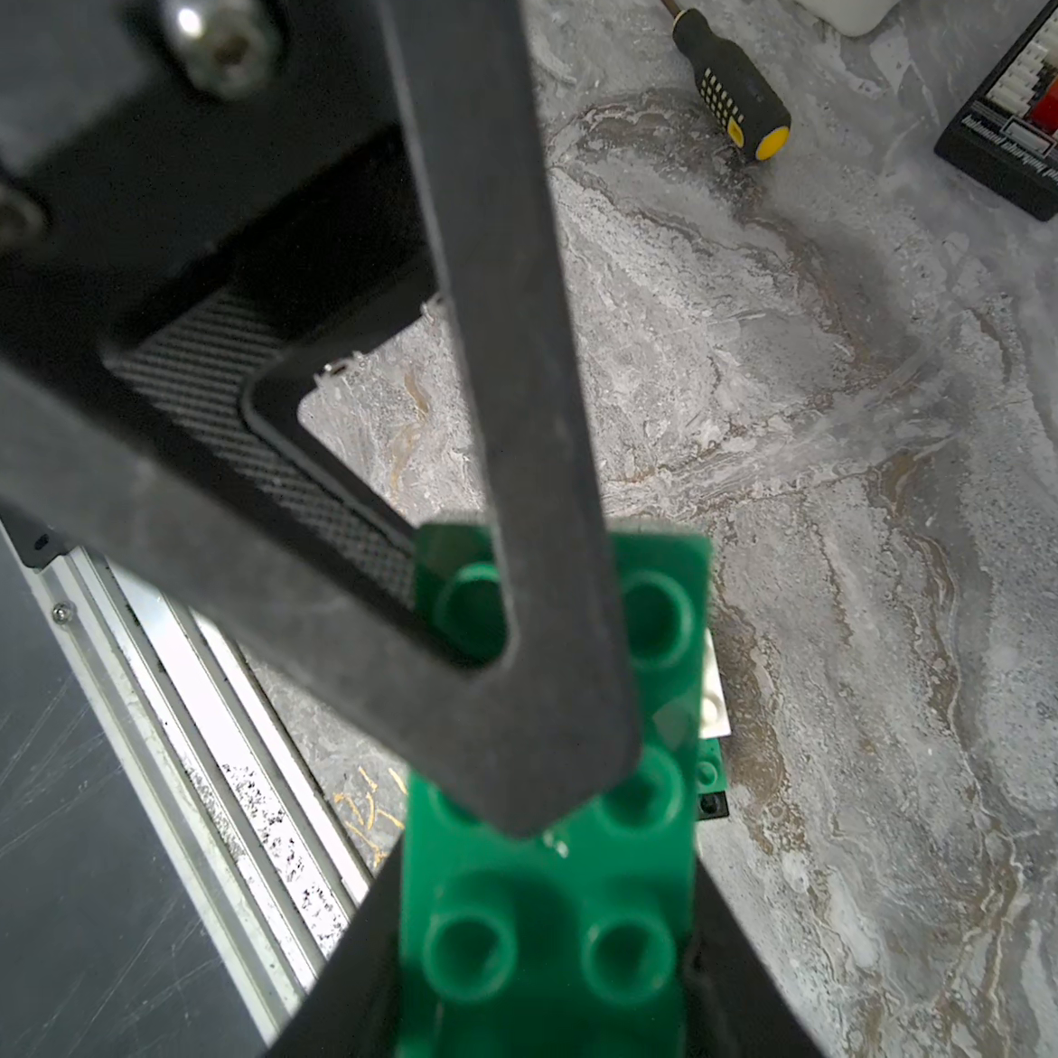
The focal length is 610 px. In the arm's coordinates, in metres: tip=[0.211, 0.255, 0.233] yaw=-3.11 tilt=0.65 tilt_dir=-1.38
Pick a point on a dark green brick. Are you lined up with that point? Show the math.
Dark green brick: at (555, 950)
Spot straight below the gripper: (549, 849)
Offset right in the image ≈ 0.004 m
Offset up in the image ≈ 0.001 m
Image right, in the arm's axes = (cos(yaw), sin(yaw)) = (cos(-3.11), sin(-3.11)) = (-1.000, -0.032)
Image up, in the arm's axes = (-sin(yaw), cos(yaw)) = (0.032, -1.000)
Move = offset right × image right + offset up × image up = 0.004 × (-1.000, -0.032) + 0.001 × (0.032, -1.000) = (-0.004, -0.001) m
Target = tip + move = (0.211, 0.255) + (-0.004, -0.001) = (0.207, 0.254) m
Distance to move = √((-0.004)² + (-0.001)²) = 0.004 m
Lined up (within 0.02 m)? 0.004 < 0.02, so yes
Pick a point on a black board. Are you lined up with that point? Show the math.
Black board: at (1020, 153)
Spot straight below the gripper: (549, 849)
Offset right in the image ≈ 0.210 m
Offset up in the image ≈ 0.247 m
Image right, in the arm's axes = (cos(yaw), sin(yaw)) = (cos(-3.11), sin(-3.11)) = (-1.000, -0.032)
Image up, in the arm's axes = (-sin(yaw), cos(yaw)) = (0.032, -1.000)
Move = offset right × image right + offset up × image up = 0.210 × (-1.000, -0.032) + 0.247 × (0.032, -1.000) = (-0.202, -0.254) m
Target = tip + move = (0.211, 0.255) + (-0.202, -0.254) = (0.009, 0.001) m
Distance to move = √((-0.202)² + (-0.254)²) = 0.325 m
Lined up (within 0.02 m)? 0.325 ≥ 0.02, so no
